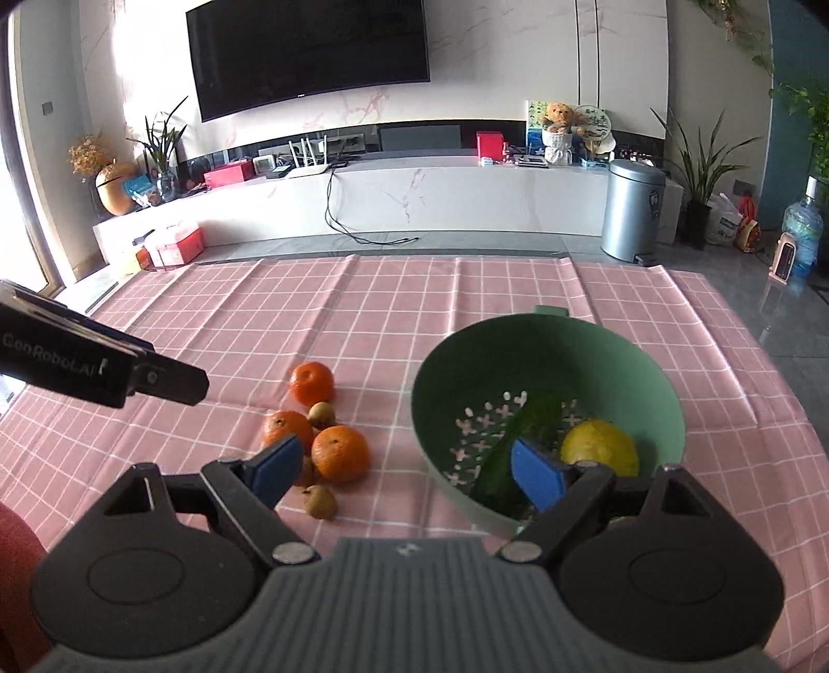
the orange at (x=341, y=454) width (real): 43 mm
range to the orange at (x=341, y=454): 277 mm
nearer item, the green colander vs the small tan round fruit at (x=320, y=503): the small tan round fruit
